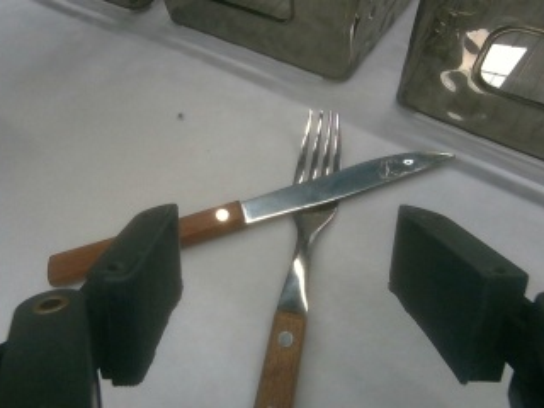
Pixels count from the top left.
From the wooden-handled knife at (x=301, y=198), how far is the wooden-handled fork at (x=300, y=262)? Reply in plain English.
The real-world distance between the wooden-handled knife at (x=301, y=198) and the wooden-handled fork at (x=300, y=262) is approximately 3 cm.
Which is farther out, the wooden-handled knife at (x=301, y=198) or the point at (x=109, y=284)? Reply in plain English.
Between the point at (x=109, y=284) and the wooden-handled knife at (x=301, y=198), the one that lies farther from the camera is the wooden-handled knife at (x=301, y=198).
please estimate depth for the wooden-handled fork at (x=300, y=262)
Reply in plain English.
The depth of the wooden-handled fork at (x=300, y=262) is 17 cm.
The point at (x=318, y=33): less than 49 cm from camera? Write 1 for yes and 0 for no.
1
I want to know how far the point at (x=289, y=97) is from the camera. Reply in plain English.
By my estimate, the point at (x=289, y=97) is 23 cm from the camera.
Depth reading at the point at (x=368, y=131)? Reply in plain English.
The point at (x=368, y=131) is at a depth of 21 cm.
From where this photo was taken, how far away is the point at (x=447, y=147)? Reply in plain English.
The point at (x=447, y=147) sits 20 cm from the camera.
